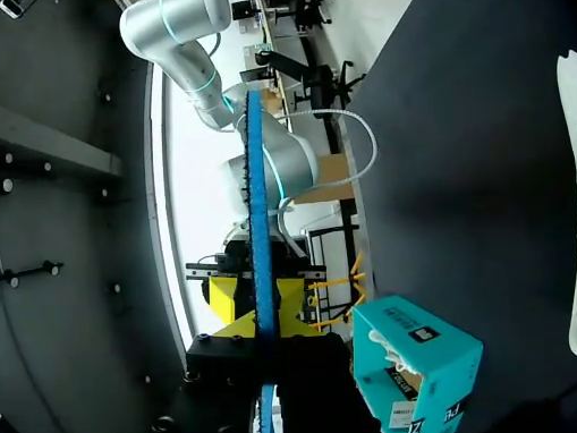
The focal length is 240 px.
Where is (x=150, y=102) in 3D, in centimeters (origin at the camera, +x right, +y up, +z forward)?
(-193.6, 165.0, 272.0)

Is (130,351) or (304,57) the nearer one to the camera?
(130,351)

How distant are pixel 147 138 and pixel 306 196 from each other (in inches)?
89.15

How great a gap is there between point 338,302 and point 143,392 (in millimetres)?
3208

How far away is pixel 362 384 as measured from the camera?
60.9 cm

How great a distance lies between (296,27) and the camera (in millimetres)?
3232

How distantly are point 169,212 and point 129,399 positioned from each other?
2.726m

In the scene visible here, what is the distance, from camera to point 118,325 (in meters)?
2.293

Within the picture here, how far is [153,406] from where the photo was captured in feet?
7.577

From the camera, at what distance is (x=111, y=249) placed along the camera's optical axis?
100.59 inches

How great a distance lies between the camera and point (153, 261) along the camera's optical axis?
273.6 centimetres

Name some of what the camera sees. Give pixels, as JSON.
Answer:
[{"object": "insole", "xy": [259, 203]}]

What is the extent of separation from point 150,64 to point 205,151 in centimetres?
182.8

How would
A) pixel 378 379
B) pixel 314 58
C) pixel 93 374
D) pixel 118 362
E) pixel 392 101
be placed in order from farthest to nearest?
pixel 314 58, pixel 118 362, pixel 93 374, pixel 378 379, pixel 392 101

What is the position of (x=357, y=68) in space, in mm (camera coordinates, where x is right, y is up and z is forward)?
(755, 1547, 2099)

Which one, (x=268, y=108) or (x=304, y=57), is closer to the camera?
(x=268, y=108)

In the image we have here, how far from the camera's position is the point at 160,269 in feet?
8.900

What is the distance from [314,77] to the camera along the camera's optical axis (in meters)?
2.041
